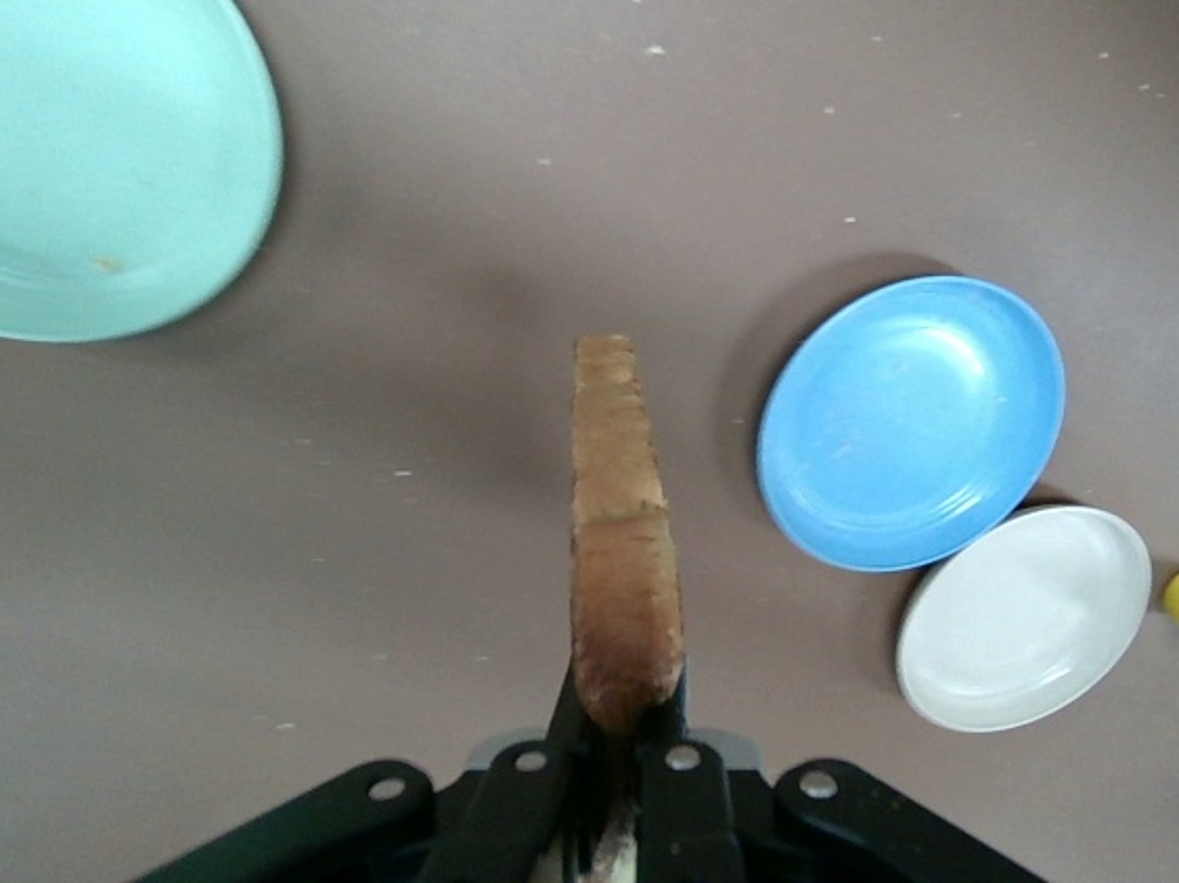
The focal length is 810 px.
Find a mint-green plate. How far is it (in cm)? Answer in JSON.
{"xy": [141, 141], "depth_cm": 35.6}
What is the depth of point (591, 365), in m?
0.20
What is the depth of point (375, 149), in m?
0.39
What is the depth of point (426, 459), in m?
0.45
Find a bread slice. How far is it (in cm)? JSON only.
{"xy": [625, 578], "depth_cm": 13.2}
